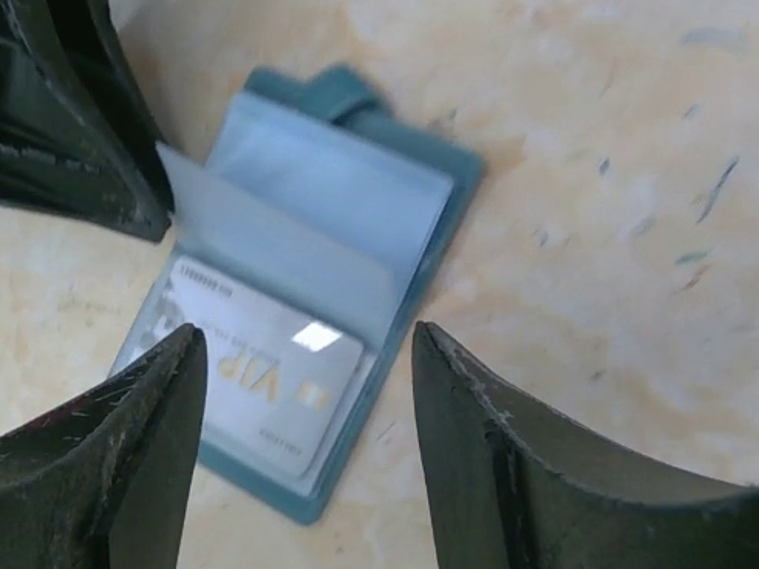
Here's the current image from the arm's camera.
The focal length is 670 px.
the blue case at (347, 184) along-axis offset from fingertips (centimetres) ... 10
fingertips to the white credit card along approach axis (centimetres) ... 5
